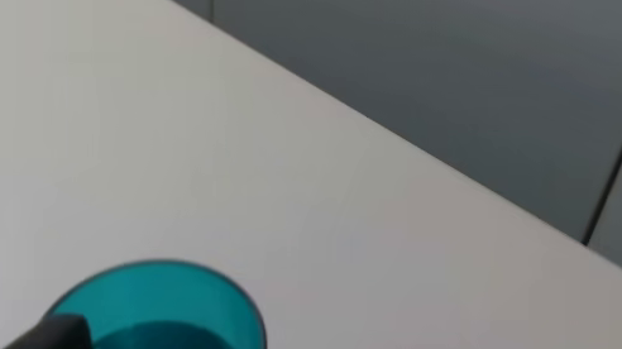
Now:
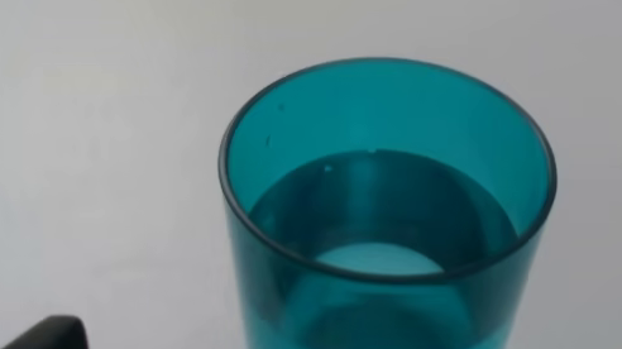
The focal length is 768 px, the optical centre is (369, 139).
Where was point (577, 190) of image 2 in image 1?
[297, 275]
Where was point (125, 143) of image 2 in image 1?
out of view
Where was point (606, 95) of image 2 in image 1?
[305, 189]
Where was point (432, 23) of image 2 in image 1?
[156, 151]
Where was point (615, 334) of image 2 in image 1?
out of view
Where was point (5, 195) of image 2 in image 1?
out of view
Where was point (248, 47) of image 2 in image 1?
out of view
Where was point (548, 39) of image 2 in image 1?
[253, 148]
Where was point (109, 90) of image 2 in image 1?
out of view
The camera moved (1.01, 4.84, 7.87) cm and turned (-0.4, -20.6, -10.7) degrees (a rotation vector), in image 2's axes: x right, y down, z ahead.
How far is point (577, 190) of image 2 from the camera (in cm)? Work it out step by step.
Match in image 1: (297, 275)
Lens distortion: small
Without the rotation = (297, 275) rotated by (0.4, 20.6, 10.7) degrees = (552, 283)
Disparity in y = 283 - 190 = 93 px
Pixels from centre = 283 - 139 = 144 px
Depth = (focal length · move down - pixels from centre · move ahead) / disparity = (768 · 4.84 - 144 · 7.87) / 93 = (3717.12 - 1133.28) / 93 = 2583.84 / 93 = 27.8 cm
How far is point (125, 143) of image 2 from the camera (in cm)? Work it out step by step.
Match in image 1: out of view, so can't triangulate
Depth by eye ≈ 28.9 cm
